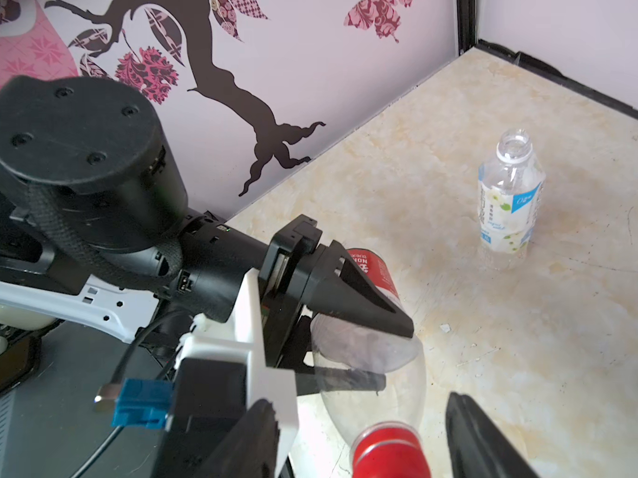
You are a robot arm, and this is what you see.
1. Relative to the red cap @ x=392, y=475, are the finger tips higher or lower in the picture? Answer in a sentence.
The finger tips are higher in the picture.
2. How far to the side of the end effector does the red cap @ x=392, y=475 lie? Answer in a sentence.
Taken left-right from the claw, the red cap @ x=392, y=475 is located 11 mm to the right.
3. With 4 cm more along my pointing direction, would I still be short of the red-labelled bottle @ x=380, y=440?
No.
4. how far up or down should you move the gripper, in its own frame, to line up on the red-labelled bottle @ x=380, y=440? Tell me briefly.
Move 39 mm down.
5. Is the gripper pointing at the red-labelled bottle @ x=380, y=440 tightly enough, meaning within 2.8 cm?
No.
